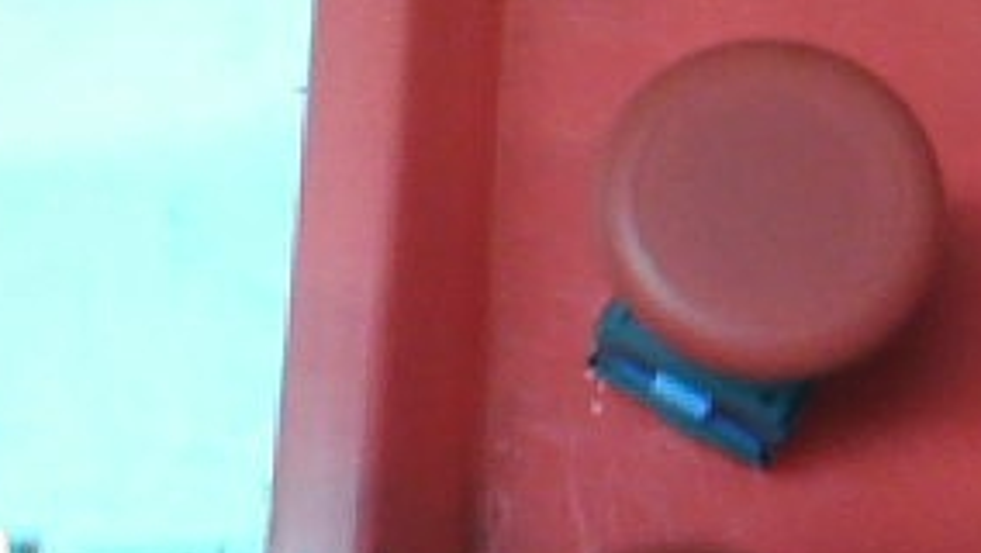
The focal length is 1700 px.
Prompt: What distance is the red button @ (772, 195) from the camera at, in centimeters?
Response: Its depth is about 18.2 centimeters.

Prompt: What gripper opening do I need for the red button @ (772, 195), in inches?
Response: I'd estimate 1.4 inches.

